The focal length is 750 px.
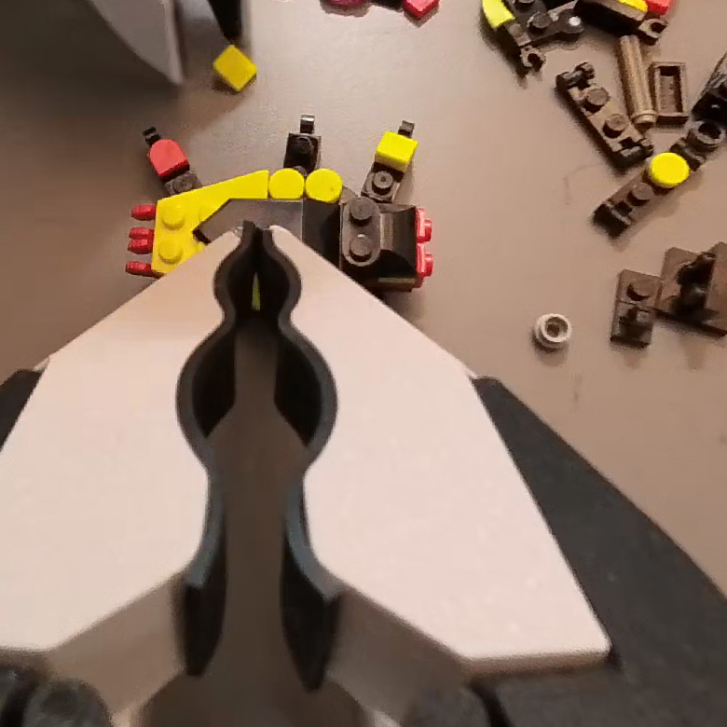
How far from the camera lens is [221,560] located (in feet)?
0.260

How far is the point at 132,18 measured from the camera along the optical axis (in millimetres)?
157

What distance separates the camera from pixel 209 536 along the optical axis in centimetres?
7.4

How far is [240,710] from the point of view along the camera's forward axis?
0.154 metres

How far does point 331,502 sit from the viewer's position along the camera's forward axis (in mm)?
80

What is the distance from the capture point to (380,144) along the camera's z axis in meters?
0.174

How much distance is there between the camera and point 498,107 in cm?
18.9

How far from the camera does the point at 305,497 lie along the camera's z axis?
0.080 meters
